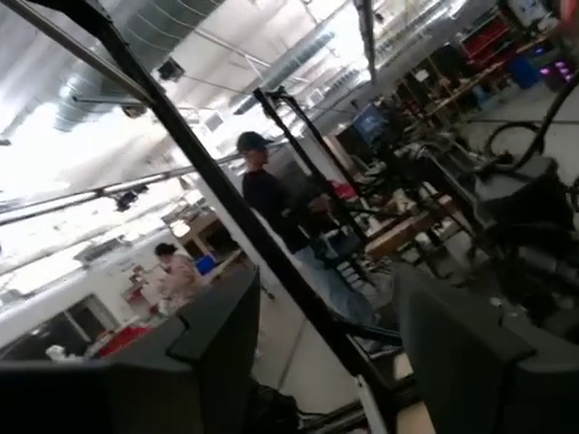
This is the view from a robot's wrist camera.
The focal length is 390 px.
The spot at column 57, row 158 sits 3.2 meters from the camera.
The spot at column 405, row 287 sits 0.1 meters from the camera.
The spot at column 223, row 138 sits 5.0 meters from the camera.
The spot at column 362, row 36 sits 4.9 meters from the camera.
